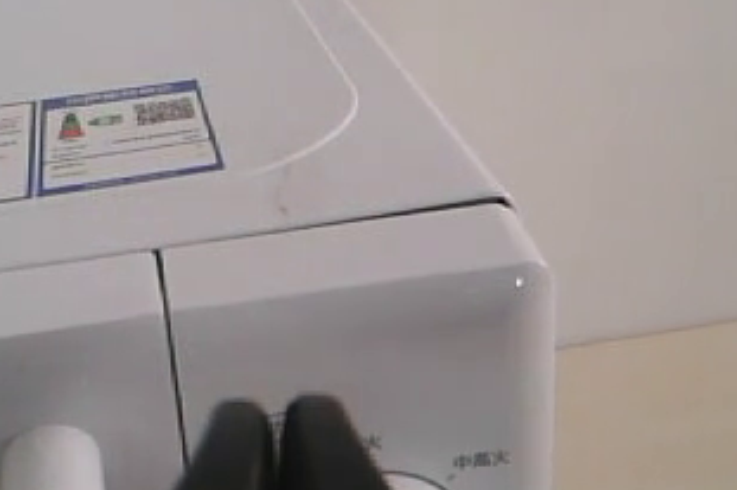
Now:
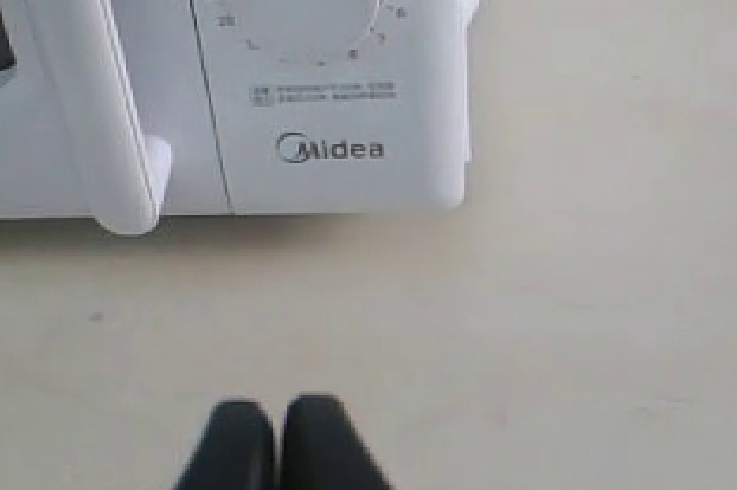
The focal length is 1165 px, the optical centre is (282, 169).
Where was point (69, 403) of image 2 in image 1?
out of view
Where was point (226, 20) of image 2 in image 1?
out of view
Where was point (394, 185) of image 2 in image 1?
out of view
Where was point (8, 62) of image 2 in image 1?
out of view
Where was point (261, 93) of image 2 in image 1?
out of view
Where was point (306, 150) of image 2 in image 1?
out of view
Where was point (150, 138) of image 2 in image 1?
out of view
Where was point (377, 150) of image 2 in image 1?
out of view
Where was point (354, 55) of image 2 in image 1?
out of view
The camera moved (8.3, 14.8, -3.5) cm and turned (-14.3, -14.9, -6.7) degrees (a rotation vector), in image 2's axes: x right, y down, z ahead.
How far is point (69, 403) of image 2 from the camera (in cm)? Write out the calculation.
In image 1: out of view, so can't triangulate
Depth ≈ 37.6 cm
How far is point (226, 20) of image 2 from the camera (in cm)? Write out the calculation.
In image 1: out of view, so can't triangulate
Depth ≈ 36.1 cm
